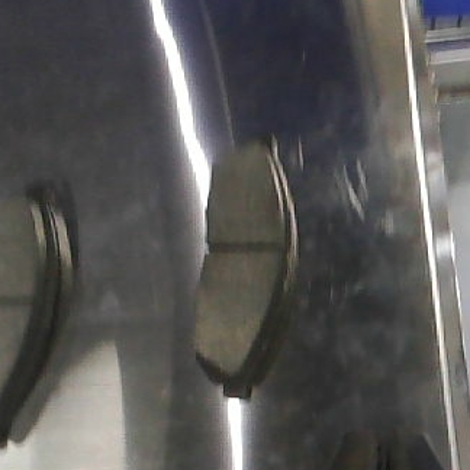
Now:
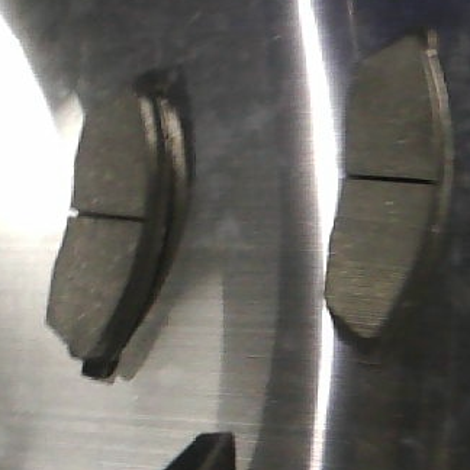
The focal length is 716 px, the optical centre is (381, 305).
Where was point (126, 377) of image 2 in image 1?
[18, 441]
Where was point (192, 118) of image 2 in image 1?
[76, 216]
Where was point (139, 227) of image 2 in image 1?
[29, 308]
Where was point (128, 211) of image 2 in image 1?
[19, 296]
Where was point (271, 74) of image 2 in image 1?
[144, 177]
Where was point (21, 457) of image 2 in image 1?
out of view
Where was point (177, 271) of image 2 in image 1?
[65, 343]
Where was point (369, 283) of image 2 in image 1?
[232, 329]
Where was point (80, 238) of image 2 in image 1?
out of view
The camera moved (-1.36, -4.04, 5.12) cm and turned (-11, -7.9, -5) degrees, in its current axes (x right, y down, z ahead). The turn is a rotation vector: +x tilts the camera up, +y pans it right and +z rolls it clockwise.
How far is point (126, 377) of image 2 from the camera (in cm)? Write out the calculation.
Match in image 1: (18, 441)
Lens distortion: small
Corrected for the turn = (18, 441) rotated by (11, 7.9, 5) degrees = (135, 273)
Disparity in y = 273 − 377 = -104 px
Pixels from centre = 273 − 305 = -32 px
Depth = (focal length × move down − pixels from centre × move ahead) ÷ disparity = (716 × (-4.04) − (-32) × 5.12) ÷ (-104) = (-2892.64 − (-163.84)) ÷ (-104) = -2728.8 ÷ (-104) = 26.2 cm
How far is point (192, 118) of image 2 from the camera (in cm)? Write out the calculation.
Match in image 1: (76, 216)
Lens distortion: small
Corrected for the turn = (76, 216) rotated by (11, 7.9, 5) degrees = (191, 56)
Disparity in y = 56 − 118 = -62 px
Pixels from centre = 56 − 305 = -249 px
Depth = (focal length × move down − pixels from centre × move ahead) ÷ disparity = (716 × (-4.04) − (-249) × 5.12) ÷ (-62) = (-2892.64 − (-1274.88)) ÷ (-62) = -1617.76 ÷ (-62) = 26.1 cm
